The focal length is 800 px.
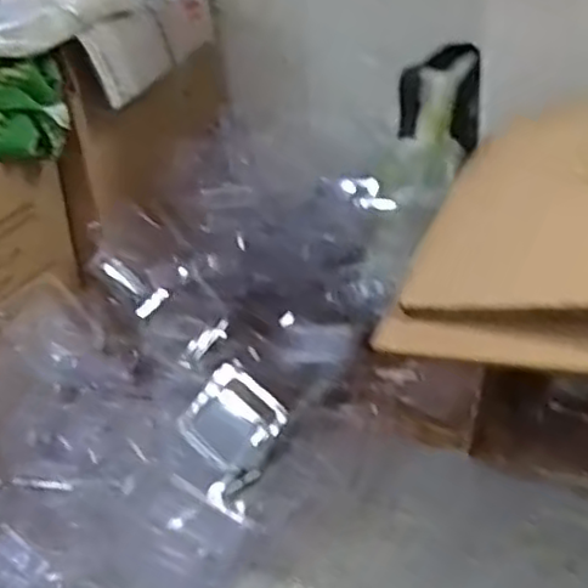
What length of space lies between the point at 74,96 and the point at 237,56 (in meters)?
0.358

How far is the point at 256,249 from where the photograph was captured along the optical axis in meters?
0.893

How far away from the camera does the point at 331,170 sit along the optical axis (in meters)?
1.029

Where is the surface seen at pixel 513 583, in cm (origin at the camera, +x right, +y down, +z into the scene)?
(16.1, 21.5, 59.0)

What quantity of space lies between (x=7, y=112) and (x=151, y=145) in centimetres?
26.9

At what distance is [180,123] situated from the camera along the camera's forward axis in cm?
105.5

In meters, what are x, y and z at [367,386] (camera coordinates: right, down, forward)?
(0.074, 0.096, 0.817)

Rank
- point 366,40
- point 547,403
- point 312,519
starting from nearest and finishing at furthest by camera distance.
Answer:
point 312,519
point 547,403
point 366,40

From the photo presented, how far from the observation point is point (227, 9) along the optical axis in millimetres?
1102

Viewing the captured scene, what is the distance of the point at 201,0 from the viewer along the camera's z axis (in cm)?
103.4

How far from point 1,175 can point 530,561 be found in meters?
0.584

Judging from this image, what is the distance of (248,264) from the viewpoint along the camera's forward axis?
0.884 meters

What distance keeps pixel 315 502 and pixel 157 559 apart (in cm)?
15.1

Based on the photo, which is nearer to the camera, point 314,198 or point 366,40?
point 314,198

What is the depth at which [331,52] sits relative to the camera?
44.55 inches

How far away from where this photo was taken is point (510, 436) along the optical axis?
74.5cm

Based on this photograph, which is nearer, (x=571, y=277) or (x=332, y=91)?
(x=571, y=277)

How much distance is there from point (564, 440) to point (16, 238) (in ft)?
1.822

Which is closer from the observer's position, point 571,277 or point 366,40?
point 571,277

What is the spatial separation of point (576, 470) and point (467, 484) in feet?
0.335

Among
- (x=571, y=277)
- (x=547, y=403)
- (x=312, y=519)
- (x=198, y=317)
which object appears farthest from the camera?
(x=198, y=317)

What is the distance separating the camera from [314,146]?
1.060m

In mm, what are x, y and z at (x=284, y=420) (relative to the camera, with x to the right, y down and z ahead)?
(-9, 121, 755)
